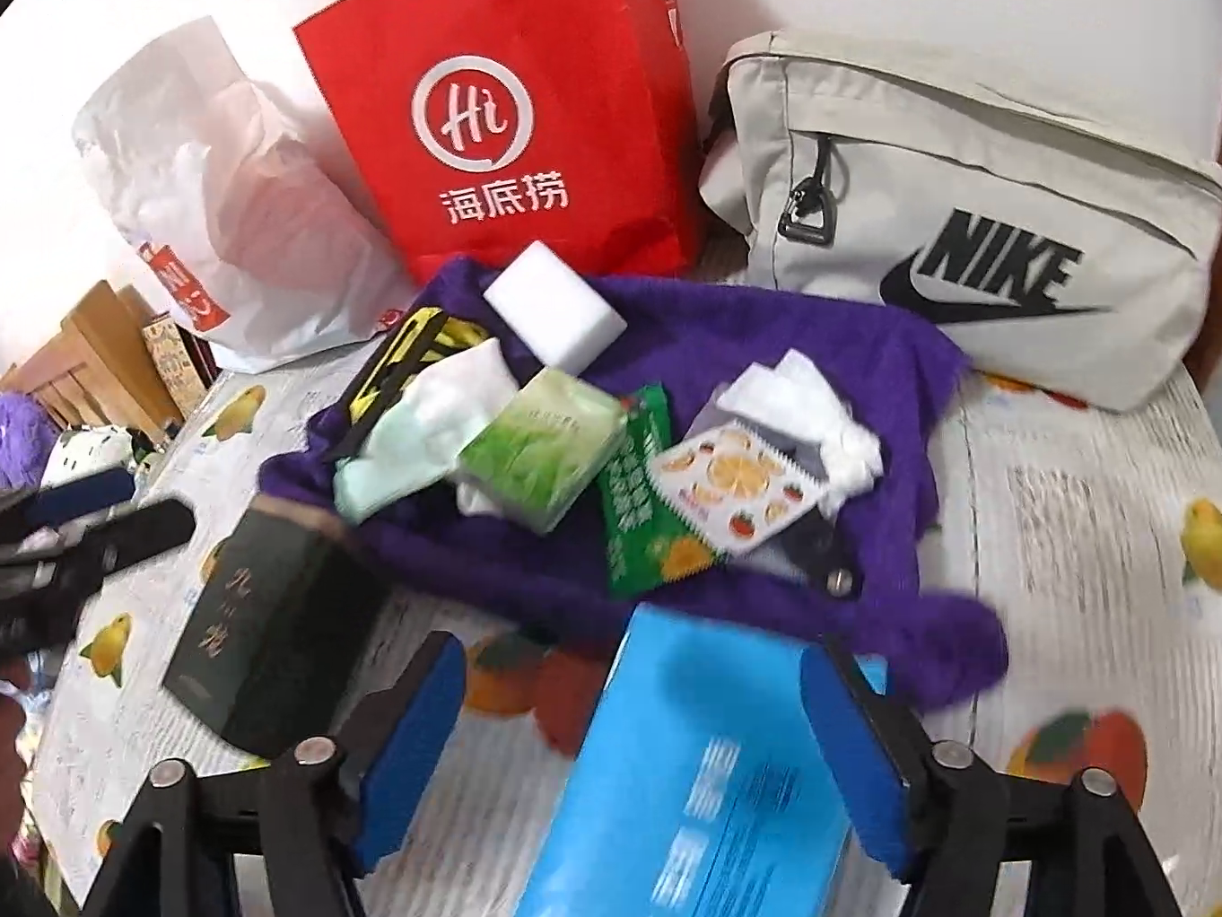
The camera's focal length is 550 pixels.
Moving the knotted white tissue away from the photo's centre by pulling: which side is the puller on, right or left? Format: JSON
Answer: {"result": "right"}
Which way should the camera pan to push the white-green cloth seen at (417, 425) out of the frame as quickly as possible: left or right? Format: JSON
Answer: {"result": "right"}
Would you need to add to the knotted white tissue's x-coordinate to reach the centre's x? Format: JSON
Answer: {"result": "no"}
